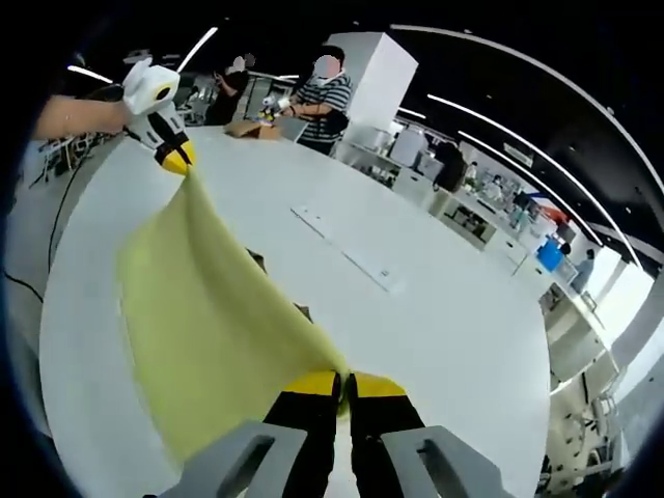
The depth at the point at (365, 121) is 102.2 in.
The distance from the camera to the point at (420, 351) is 11.0 in.
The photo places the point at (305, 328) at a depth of 5.3 in.
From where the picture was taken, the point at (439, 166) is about 73.9 in away.
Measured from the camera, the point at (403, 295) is 14.4 in away.
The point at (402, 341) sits 11.2 in from the camera.
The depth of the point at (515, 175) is 151.1 in.
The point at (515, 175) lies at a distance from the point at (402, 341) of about 238.4 in.
